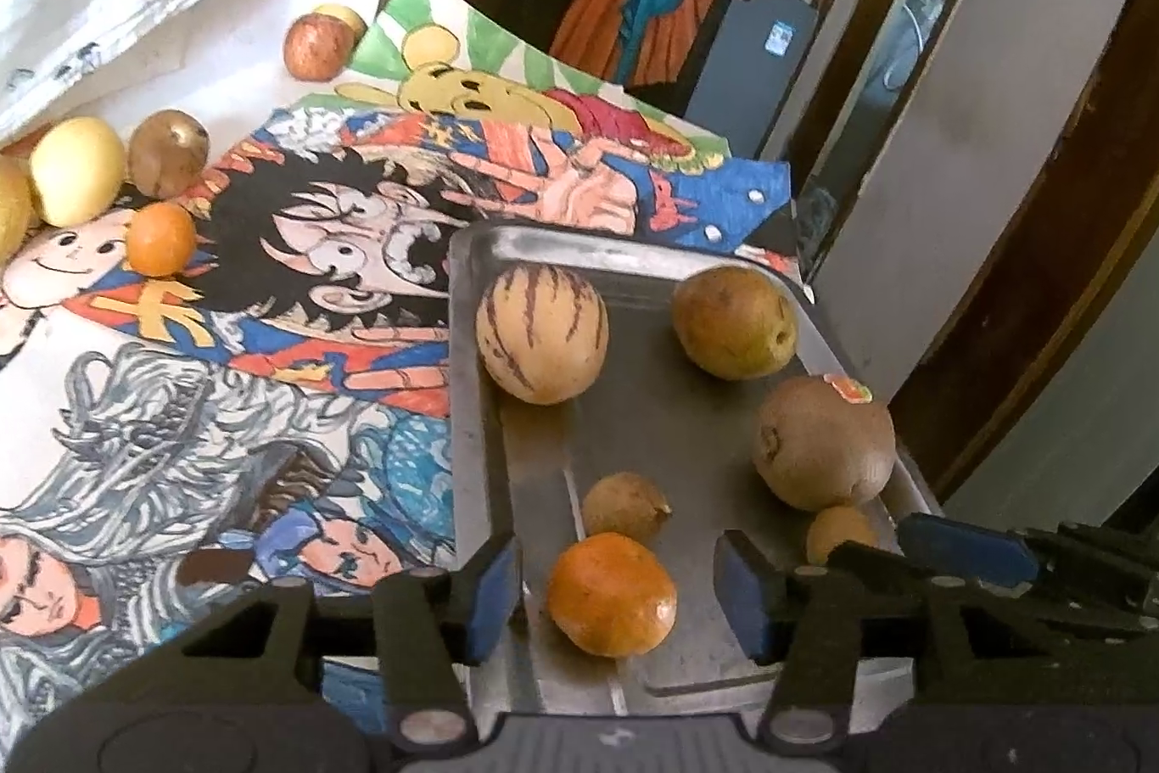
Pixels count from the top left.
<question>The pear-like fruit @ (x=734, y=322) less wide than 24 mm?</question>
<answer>no</answer>
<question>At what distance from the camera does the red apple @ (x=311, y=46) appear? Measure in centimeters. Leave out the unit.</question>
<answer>41.6</answer>
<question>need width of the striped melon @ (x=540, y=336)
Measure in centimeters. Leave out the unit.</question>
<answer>4.9</answer>
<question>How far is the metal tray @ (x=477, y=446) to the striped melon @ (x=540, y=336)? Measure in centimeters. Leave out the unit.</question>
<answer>4.5</answer>
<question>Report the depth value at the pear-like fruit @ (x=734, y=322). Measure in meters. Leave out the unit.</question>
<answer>0.268</answer>
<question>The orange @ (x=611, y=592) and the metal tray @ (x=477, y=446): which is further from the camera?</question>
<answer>metal tray</answer>
